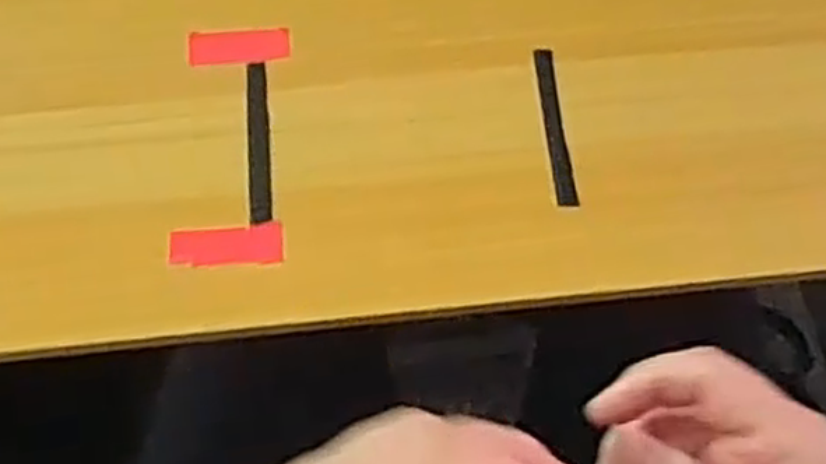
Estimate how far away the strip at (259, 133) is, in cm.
46.6
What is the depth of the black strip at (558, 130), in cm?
48.2
